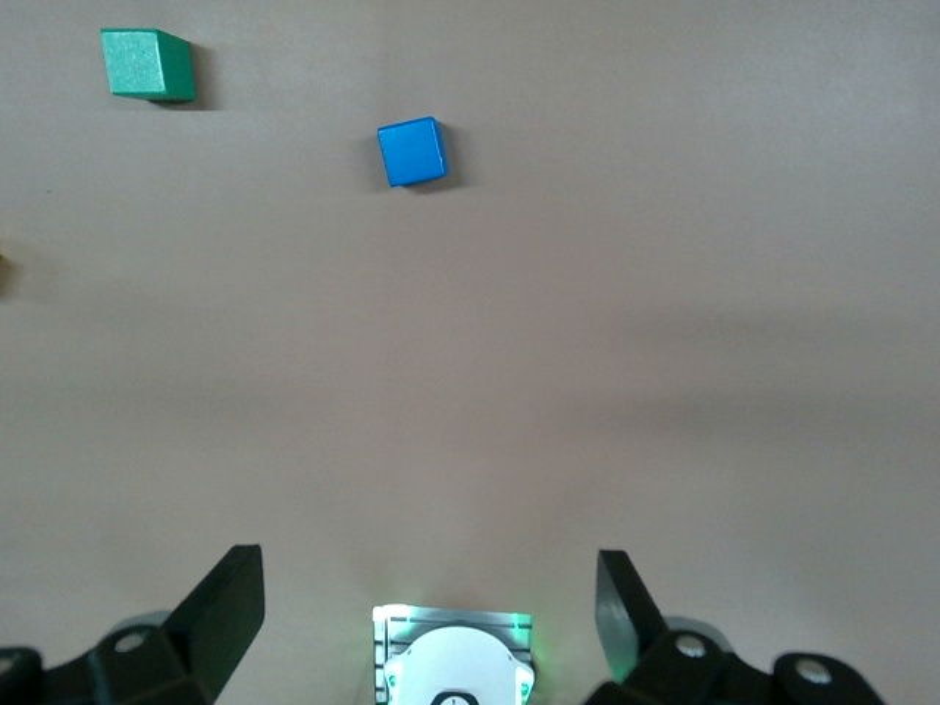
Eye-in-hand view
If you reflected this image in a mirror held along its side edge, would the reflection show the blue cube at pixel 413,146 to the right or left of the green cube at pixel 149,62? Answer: left
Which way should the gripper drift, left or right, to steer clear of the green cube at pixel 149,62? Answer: right
